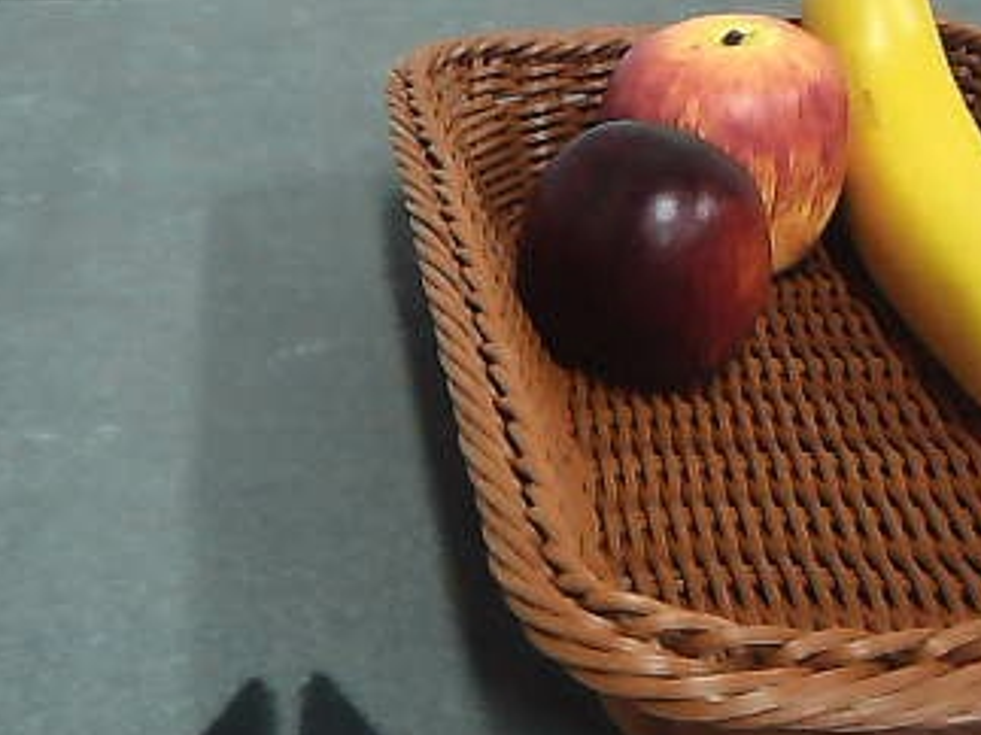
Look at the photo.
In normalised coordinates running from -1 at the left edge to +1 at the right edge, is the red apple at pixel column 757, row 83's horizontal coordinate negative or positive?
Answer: Positive
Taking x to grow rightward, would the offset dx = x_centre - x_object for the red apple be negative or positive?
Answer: Negative
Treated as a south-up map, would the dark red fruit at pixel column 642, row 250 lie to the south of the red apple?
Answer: No
